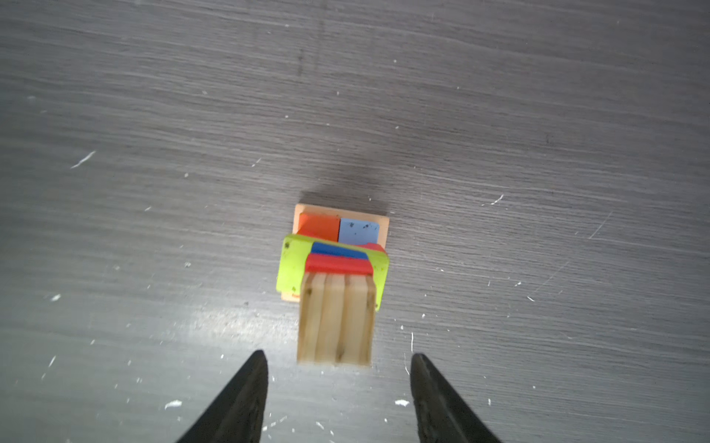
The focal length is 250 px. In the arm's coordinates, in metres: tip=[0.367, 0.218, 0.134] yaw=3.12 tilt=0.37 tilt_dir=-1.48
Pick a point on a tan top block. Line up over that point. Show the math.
Tan top block: at (335, 318)
Where the gripper would land: (340, 355)
Offset right in the image: about -0.002 m
Offset up in the image: about 0.014 m
Image right, in the arm's axes = (cos(yaw), sin(yaw)) = (cos(3.12), sin(3.12)) = (-1.000, 0.022)
Image up, in the arm's axes = (-sin(yaw), cos(yaw)) = (-0.022, -1.000)
Move = offset right * image right + offset up * image up = -0.002 * (-1.000, 0.022) + 0.014 * (-0.022, -1.000) = (0.002, -0.014) m
Goal = tip + move = (0.367, 0.218) + (0.002, -0.014) = (0.369, 0.204) m
Length of the move = sqrt(0.002^2 + (-0.014)^2) = 0.014 m
Lined up to begin with (within 0.02 m)? 0.014 < 0.02, so yes
